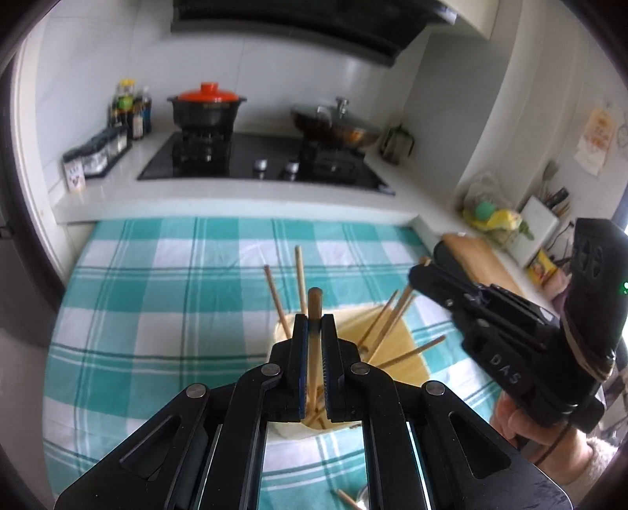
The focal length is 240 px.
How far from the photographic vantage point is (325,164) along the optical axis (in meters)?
0.744

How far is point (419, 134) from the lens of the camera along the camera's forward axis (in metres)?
0.899

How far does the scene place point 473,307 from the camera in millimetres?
119

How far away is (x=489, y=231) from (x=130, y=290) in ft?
3.422

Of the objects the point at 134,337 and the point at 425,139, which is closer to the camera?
the point at 134,337

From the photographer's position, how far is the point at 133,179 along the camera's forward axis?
47.2 cm

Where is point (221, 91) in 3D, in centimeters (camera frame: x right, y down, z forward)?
(-27.1, -50.0, 55.8)

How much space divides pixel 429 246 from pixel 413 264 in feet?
0.331

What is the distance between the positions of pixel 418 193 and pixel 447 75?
22.32 inches

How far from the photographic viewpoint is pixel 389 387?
2.56 inches

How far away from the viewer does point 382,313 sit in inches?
11.28

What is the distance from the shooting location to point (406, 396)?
66mm

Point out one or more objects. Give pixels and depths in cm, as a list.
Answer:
- checked cloth [157, 298]: 34.4 cm
- cream holder [397, 353]: 26.6 cm

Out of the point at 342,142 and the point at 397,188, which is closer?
the point at 342,142

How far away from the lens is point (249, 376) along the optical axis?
0.231 feet

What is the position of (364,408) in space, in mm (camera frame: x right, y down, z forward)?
(16, 44, 61)

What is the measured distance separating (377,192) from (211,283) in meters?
0.551

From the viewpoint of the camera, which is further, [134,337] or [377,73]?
[377,73]
